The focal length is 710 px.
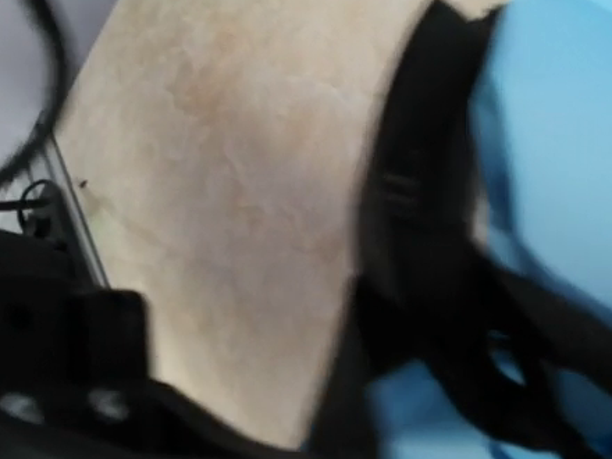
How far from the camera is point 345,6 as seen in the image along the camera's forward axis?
0.34m

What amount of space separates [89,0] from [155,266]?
0.32 metres

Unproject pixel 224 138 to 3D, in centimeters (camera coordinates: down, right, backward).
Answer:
(-5.1, -4.6, -39.7)

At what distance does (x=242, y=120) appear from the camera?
0.39 m

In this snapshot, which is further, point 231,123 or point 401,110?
point 231,123

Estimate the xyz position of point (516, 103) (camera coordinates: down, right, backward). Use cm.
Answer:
(-2.9, 4.8, -15.6)

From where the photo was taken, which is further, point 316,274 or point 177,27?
point 177,27

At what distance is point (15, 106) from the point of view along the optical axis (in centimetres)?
64.8

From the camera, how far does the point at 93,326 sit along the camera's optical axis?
15.9 centimetres

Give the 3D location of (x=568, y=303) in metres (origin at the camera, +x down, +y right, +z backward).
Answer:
(0.015, 0.052, -0.134)

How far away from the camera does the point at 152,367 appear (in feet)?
0.55

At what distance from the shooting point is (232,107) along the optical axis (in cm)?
39.8

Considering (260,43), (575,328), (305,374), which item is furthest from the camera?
(260,43)

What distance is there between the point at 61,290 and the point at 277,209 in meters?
0.19

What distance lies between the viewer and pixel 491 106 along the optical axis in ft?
0.54

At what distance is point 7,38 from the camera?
1.994ft

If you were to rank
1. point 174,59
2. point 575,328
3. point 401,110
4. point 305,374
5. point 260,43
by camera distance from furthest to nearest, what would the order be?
point 174,59 > point 260,43 > point 305,374 > point 401,110 > point 575,328

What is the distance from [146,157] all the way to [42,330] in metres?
0.32

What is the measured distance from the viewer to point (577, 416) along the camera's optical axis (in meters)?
0.14

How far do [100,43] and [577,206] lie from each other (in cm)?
52.4

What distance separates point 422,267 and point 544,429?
1.79 inches

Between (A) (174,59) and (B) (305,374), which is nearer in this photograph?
(B) (305,374)

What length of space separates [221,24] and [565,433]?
13.84 inches
